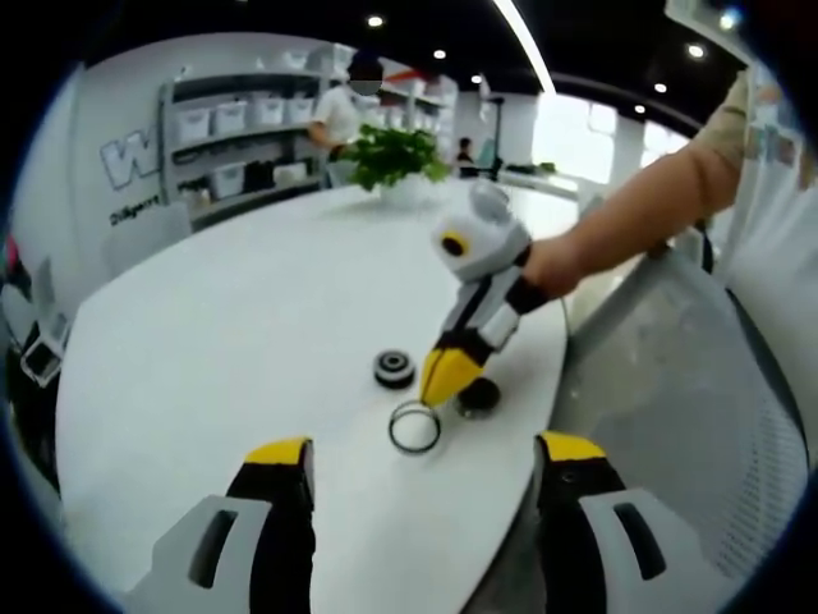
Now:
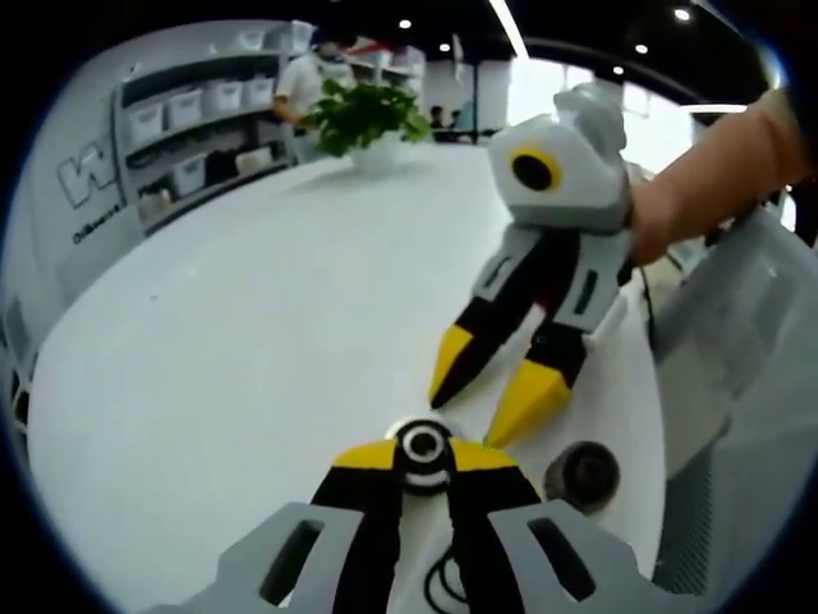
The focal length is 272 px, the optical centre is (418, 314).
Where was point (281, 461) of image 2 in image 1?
[319, 372]
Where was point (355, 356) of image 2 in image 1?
[368, 328]
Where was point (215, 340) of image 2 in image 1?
[278, 314]
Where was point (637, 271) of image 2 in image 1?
[584, 299]
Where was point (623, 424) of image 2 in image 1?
[521, 384]
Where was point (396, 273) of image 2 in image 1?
[399, 287]
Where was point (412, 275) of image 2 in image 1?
[409, 290]
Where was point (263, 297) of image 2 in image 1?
[312, 292]
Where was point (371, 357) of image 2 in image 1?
[376, 330]
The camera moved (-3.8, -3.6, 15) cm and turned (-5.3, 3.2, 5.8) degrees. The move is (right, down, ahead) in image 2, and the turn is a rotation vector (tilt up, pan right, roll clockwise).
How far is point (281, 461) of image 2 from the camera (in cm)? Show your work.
In image 1: (319, 372)
Lens distortion: too large to triangulate
Depth by eye ≈ 12.6 cm
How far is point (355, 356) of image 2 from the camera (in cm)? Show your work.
In image 1: (368, 328)
Lens distortion: small
Without the rotation = (368, 328) rotated by (5.3, -3.2, -5.8) degrees = (353, 309)
Disparity in y = 309 − 356 = -47 px
Pixels from centre = 309 − 314 = -5 px
Depth = (focal length × move down − pixels from centre × move ahead) ÷ disparity = (272 × (-3.6) − (-5) × 15) ÷ (-47) = (-979.2 − (-75)) ÷ (-47) = -904.2 ÷ (-47) = 19.2 cm
